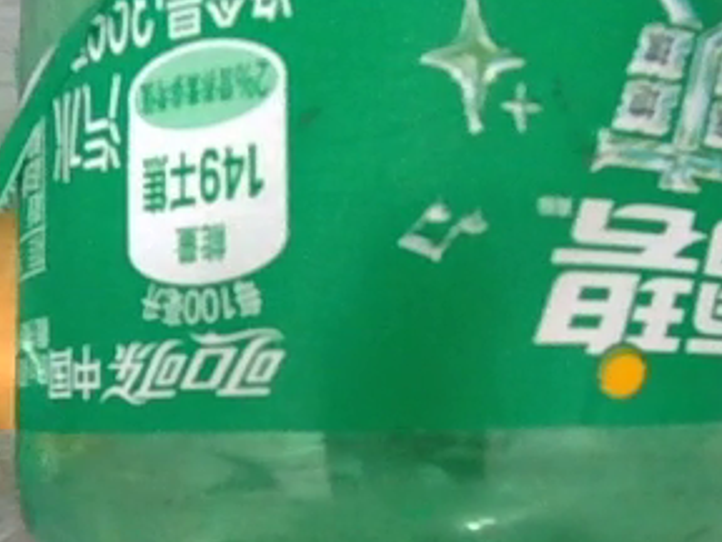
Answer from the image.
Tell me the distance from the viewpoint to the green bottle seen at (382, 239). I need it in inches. 2.2 in
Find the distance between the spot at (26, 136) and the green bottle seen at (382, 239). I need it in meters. 0.029 m
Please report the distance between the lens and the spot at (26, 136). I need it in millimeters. 70 mm
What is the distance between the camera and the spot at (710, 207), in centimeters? 6.3 cm
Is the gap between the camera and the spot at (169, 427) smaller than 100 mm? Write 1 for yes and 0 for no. 1
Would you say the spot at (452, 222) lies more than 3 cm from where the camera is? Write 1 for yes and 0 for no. 1
